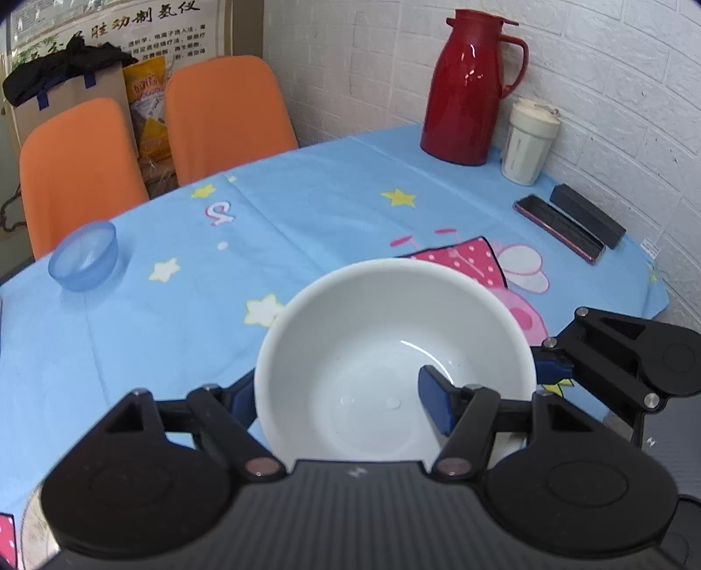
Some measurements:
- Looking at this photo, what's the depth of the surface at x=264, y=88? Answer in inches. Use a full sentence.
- The camera sees the surface at x=264, y=88 at a depth of 31.7 inches.
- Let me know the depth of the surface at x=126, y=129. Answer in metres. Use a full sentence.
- Relative to the camera, the surface at x=126, y=129 sits at a depth of 0.584 metres.
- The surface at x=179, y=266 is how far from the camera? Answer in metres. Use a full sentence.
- From the lens, the surface at x=179, y=266 is about 0.318 metres away.
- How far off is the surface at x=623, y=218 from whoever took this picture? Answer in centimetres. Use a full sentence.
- The distance between the lens and the surface at x=623, y=218 is 43.5 centimetres.
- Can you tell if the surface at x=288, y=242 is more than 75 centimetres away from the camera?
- No
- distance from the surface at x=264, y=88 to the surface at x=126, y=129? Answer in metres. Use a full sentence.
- The direct distance between the surface at x=264, y=88 and the surface at x=126, y=129 works out to 0.424 metres.
